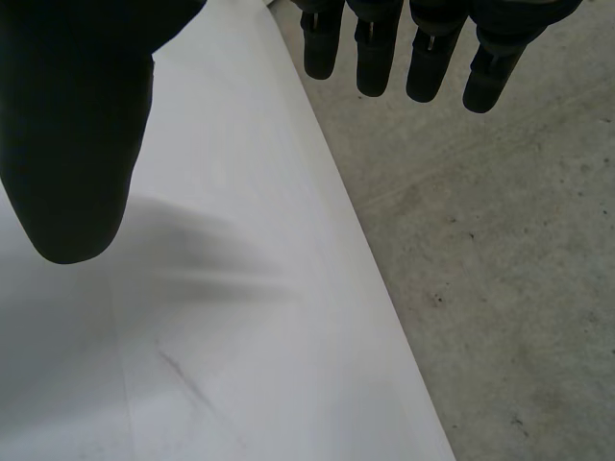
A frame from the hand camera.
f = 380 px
If I'm looking through this camera, how far away is point (266, 102)? Tell me briefly.
=> Somewhere near 53.9 centimetres.
What's the additional depth of point (335, 341) compared with point (122, 231)? Tell me briefly.
=> That's about 17.0 centimetres.
Point (335, 341) to point (531, 417), how far? Tell me briefly.
=> Close to 37.3 centimetres.
Point (164, 343) is how far from the camera? Tell me briefly.
=> It's 20.3 centimetres away.
How far away from the viewer does point (607, 307) sit? Tell me briefly.
=> Looks like 52.3 centimetres.
i need the depth for point (531, 417)
Tell me briefly.
=> The depth is 54.2 centimetres.
